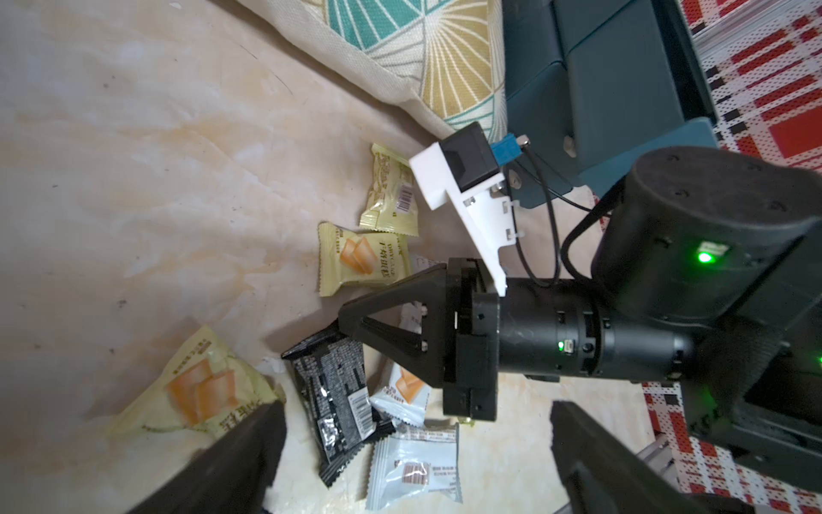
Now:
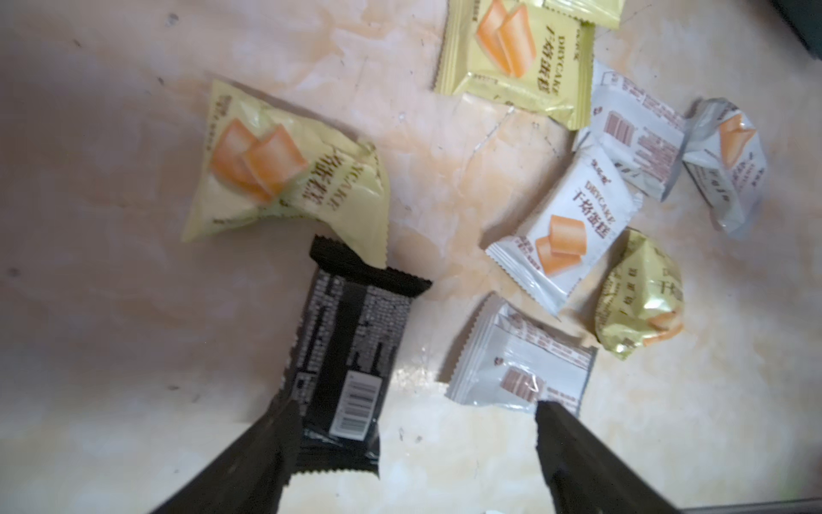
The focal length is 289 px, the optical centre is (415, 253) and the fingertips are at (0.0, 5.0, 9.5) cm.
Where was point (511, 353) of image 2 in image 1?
[404, 453]
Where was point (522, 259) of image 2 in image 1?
[390, 400]
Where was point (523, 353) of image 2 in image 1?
[411, 449]
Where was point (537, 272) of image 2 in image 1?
[402, 403]
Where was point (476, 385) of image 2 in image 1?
[385, 489]
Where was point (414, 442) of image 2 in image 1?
out of view
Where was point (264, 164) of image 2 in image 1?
[208, 398]
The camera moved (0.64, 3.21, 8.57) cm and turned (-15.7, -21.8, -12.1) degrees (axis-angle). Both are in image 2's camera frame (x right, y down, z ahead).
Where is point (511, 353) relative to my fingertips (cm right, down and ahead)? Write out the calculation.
Same point in image 1: (404, 453)
Lens distortion: small, but non-square pixels can throw off triangulation
Depth by eye: about 14.3 cm
Right of the camera: about 4.8 cm
Down from the camera: about 4.6 cm
From the fingertips = (right, down, depth) - fingertips = (4.8, 4.6, 14.3) - (0.0, 5.0, 9.5) = (4.8, -0.4, 4.8) cm
Is that point where the fingertips would close? no
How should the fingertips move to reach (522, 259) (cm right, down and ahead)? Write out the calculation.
Same point in image 1: (390, 400)
Lens distortion: small, but non-square pixels can throw off triangulation
Depth by eye: about 14.5 cm
Right of the camera = (x - centre x) * depth / focal length = (522 - 415) * 14.5 / 289 = 5.4 cm
Down from the camera = (y - centre y) * depth / focal length = (259 - 253) * 14.5 / 289 = 0.3 cm
From the fingertips = (right, down, depth) - fingertips = (5.4, 0.3, 14.5) - (0.0, 5.0, 9.5) = (5.4, -4.7, 5.0) cm
Is that point where the fingertips would close? no
